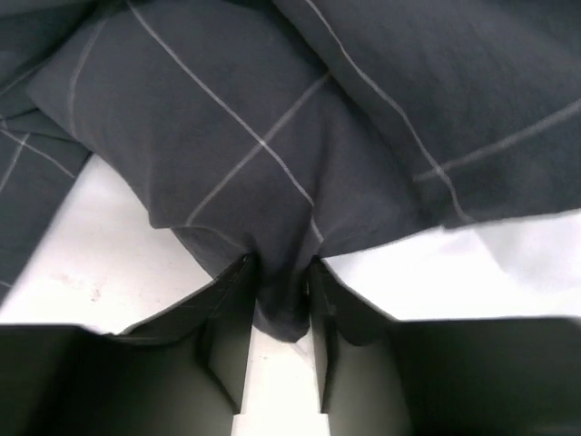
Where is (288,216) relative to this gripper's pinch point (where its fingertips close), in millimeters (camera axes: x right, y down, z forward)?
(4, -19, -8)

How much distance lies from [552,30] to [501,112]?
25mm

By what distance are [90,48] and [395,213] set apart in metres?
0.15

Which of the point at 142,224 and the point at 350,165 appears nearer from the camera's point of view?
the point at 350,165

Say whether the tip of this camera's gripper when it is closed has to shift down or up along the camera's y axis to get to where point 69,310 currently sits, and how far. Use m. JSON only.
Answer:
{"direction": "down", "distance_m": 0.043}

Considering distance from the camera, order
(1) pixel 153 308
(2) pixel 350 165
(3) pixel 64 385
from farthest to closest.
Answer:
(1) pixel 153 308, (2) pixel 350 165, (3) pixel 64 385

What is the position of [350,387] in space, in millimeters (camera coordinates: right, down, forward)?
(9, 26, 55)

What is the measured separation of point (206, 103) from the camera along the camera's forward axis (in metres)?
0.14

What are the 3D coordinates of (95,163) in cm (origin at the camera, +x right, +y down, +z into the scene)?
(-12.7, -3.8, 22.6)

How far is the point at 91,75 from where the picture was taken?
6.27 inches

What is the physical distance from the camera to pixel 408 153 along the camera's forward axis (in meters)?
0.13

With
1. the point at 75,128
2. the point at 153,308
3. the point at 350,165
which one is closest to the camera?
the point at 350,165

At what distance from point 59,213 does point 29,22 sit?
118 mm

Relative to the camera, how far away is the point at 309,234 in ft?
0.46

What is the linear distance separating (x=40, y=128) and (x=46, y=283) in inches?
3.99

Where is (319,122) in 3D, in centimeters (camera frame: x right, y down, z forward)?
(1.0, -3.9, 13.7)

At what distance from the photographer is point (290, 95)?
0.14m

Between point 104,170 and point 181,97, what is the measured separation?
4.44 inches

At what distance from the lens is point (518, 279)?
0.783 feet

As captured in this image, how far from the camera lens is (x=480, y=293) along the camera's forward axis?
0.800 feet

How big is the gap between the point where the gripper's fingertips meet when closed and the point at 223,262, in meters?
0.03

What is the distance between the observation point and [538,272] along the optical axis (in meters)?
0.23

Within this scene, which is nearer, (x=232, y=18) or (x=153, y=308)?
(x=232, y=18)

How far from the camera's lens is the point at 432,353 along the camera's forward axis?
0.03 m

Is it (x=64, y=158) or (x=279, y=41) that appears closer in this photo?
(x=279, y=41)

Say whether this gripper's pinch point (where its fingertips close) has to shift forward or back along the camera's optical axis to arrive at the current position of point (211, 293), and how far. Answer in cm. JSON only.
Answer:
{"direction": "back", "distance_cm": 5.0}

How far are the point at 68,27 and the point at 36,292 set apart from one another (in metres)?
0.17
